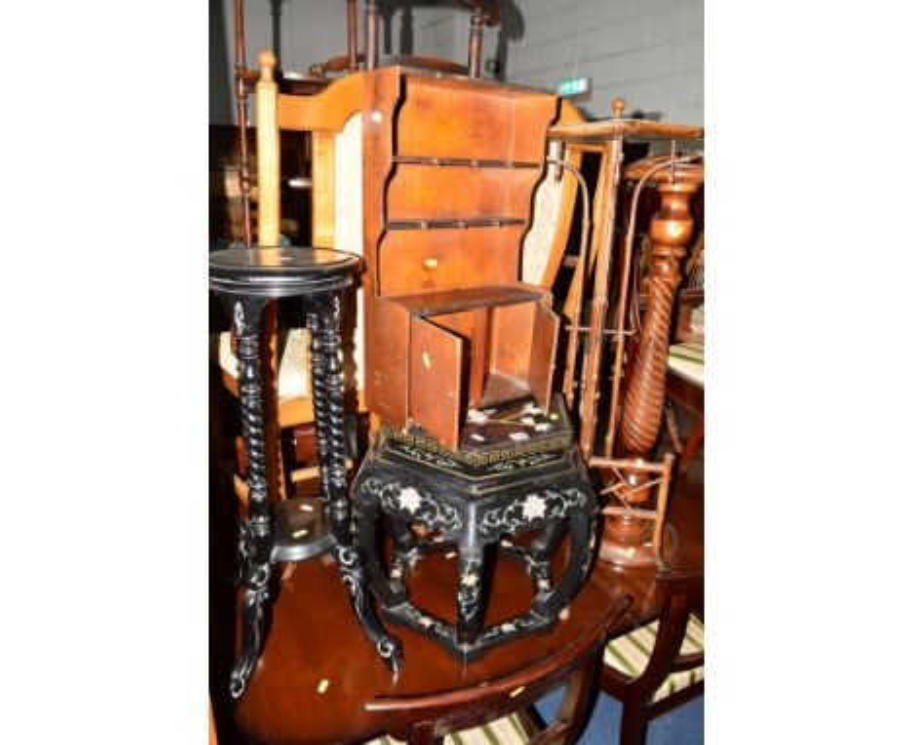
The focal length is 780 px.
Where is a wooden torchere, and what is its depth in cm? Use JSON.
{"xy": [648, 373], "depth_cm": 192.2}
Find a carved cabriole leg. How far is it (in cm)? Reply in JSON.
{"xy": [258, 490], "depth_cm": 158.1}
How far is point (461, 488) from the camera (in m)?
1.549
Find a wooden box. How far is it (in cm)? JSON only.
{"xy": [453, 248], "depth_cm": 193.8}
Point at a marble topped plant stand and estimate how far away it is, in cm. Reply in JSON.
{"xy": [330, 431], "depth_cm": 167.3}
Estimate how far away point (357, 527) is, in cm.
167.1
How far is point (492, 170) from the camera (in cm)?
194.8
